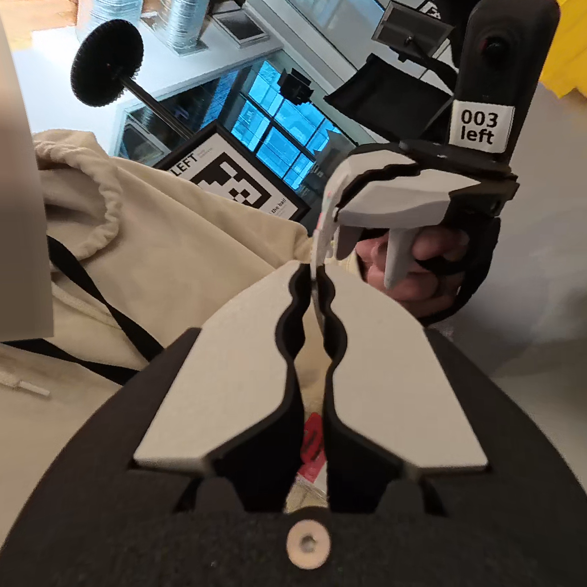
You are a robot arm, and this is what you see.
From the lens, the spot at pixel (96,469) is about 0.063 m away.
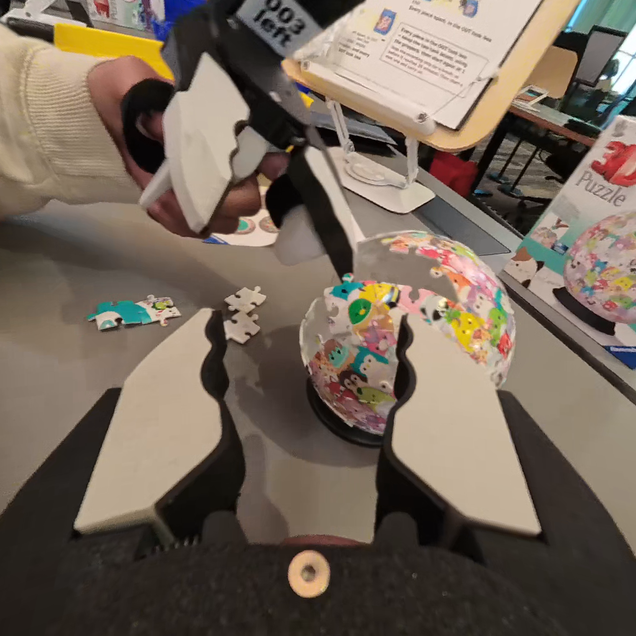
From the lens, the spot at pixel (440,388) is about 0.088 m away.
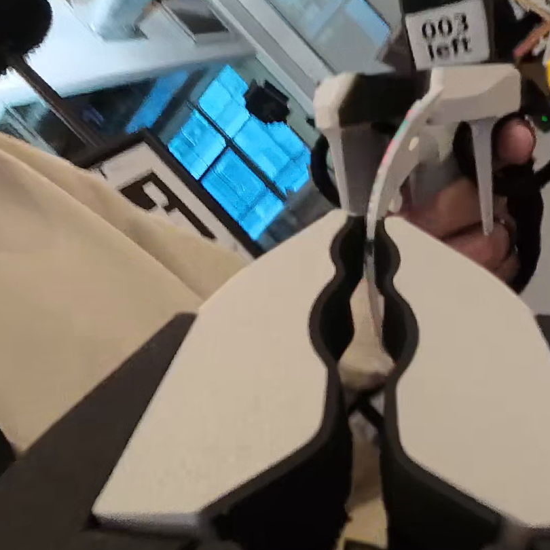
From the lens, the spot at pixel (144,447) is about 0.075 m away.
